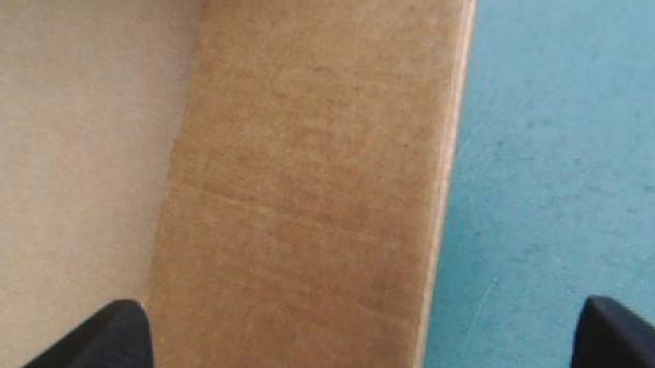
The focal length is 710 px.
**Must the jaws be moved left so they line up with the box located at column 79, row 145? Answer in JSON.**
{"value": true}

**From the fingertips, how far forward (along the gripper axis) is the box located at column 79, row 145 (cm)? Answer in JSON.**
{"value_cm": 16.1}

